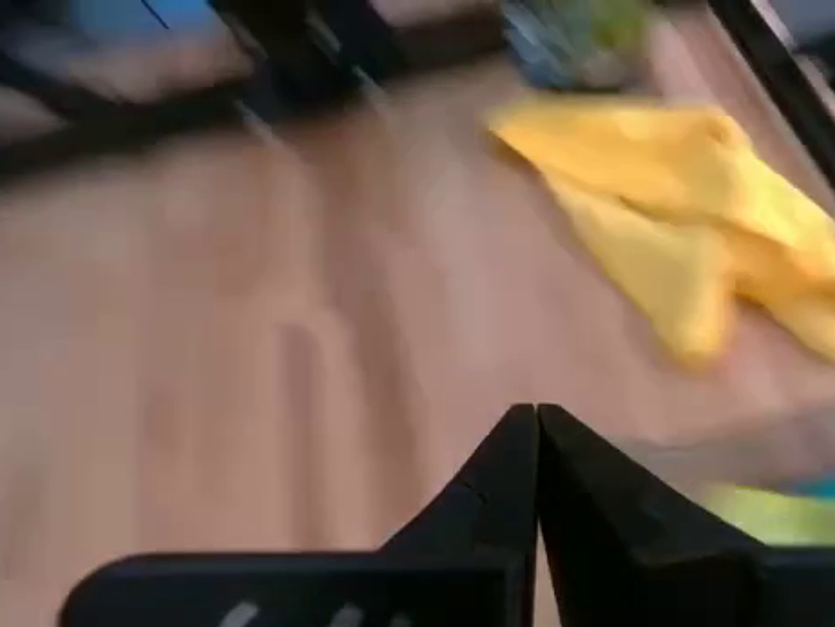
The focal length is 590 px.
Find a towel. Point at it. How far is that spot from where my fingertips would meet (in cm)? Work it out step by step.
Where the fingertips would meet: at (540, 427), depth ≈ 10.9 cm
Towel: at (701, 232), depth ≈ 36.5 cm
Forward = object depth - fingertip depth = 36.5 - 10.9 = 25.6 cm
Right of the fingertips ≈ 12.5 cm
Down from the fingertips ≈ -7.7 cm
Straight-line distance = √(forward² + right² + down²) = √(25.6² + 12.5² + (-7.7)²) = 29.5 cm
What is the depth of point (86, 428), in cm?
40.8
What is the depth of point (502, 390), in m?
0.379
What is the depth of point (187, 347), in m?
0.427
